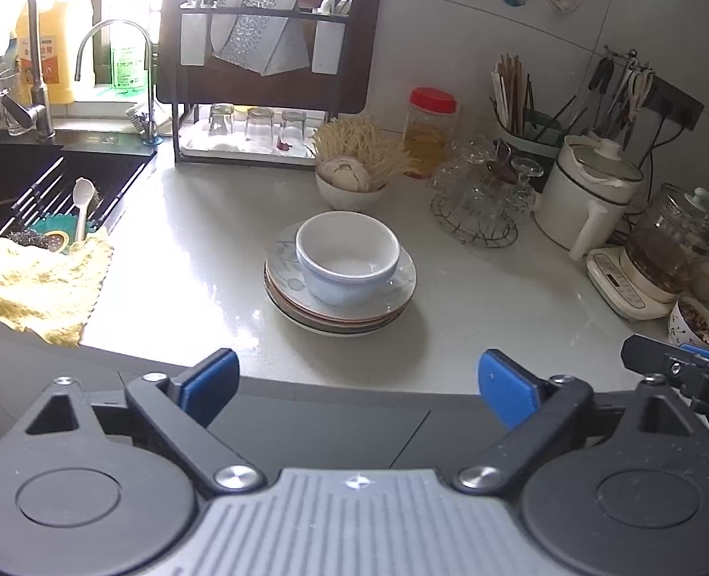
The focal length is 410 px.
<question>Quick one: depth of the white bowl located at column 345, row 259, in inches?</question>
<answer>It's 21 inches away.</answer>
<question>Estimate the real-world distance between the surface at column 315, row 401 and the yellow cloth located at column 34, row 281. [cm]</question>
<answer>That's roughly 41 centimeters.</answer>
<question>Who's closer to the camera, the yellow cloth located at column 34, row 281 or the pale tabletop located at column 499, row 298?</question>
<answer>I'd say the yellow cloth.</answer>
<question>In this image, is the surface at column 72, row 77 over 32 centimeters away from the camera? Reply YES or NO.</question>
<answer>YES.</answer>
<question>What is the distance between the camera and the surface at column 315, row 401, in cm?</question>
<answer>46 centimeters.</answer>
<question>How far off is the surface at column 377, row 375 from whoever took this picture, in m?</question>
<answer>It's about 0.47 meters away.</answer>
